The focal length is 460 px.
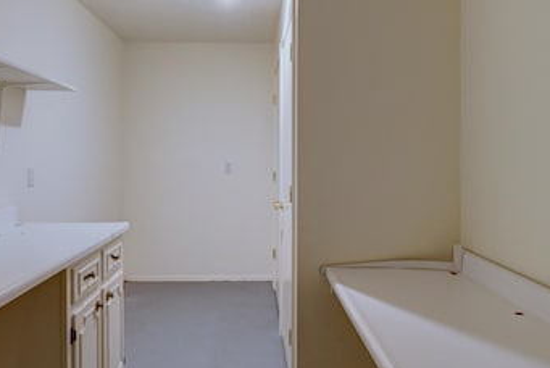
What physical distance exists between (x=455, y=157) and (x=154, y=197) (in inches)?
125

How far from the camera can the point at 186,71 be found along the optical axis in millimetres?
4462

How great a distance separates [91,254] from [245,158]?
8.78 ft

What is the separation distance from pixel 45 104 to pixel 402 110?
2.13 m

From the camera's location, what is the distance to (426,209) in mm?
2138

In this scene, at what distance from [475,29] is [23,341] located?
2.20 m

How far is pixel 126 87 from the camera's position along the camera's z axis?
4446mm

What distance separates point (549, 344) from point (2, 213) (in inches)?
90.7

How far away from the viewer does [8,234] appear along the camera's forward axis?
2133mm

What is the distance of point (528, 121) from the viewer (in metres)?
1.59

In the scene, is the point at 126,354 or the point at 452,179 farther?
the point at 126,354

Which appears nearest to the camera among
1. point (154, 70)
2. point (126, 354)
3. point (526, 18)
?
point (526, 18)

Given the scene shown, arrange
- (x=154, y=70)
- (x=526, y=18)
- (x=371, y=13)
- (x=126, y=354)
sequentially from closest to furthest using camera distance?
(x=526, y=18) → (x=371, y=13) → (x=126, y=354) → (x=154, y=70)

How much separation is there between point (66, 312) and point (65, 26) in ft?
6.76

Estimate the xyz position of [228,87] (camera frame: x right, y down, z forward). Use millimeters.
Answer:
(-470, -966, 4486)

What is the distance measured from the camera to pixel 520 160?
5.42 ft

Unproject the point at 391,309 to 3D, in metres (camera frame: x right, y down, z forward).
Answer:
(0.38, 0.40, 1.55)

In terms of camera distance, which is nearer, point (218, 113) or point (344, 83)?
point (344, 83)

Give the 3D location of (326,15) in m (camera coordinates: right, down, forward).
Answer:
(0.23, -0.78, 2.05)

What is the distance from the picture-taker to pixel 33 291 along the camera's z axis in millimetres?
1730

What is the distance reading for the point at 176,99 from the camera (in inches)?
176

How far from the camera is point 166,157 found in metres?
4.52
